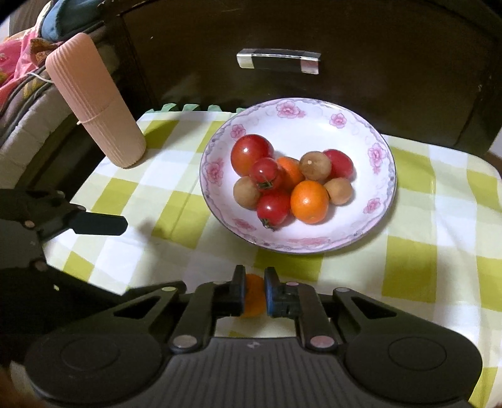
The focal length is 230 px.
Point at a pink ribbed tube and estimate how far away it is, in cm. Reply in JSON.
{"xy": [105, 106], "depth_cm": 20.0}
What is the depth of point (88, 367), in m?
0.036
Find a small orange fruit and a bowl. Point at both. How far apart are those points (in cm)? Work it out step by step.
Small orange fruit: pixel (309, 196), depth ~ 18.5 cm
Bowl: pixel (297, 126), depth ~ 25.5 cm
Gap across the image ~ 8.9 cm
Depth gap = 25.5 - 18.5 = 7.0 cm
Total distance = sqrt(gap across the image**2 + depth gap**2) = sqrt(8.9**2 + 7.0**2) = 11.3 cm
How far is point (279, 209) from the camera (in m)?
0.191
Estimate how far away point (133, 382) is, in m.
0.036
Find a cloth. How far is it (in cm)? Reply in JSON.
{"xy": [431, 261], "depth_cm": 16.9}
